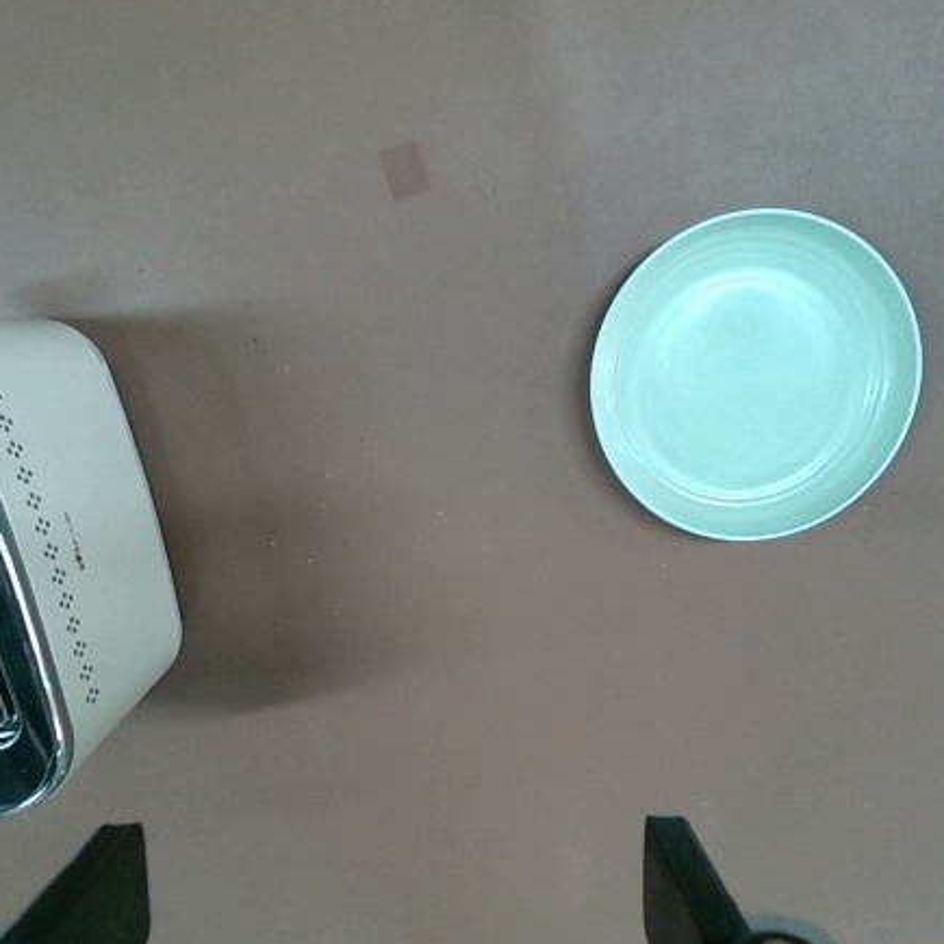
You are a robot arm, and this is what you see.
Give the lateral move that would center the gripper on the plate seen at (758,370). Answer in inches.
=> right: 7.8
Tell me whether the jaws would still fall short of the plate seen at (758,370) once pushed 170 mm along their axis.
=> Yes
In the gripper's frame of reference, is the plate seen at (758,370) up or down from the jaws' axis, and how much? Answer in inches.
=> up: 4.9
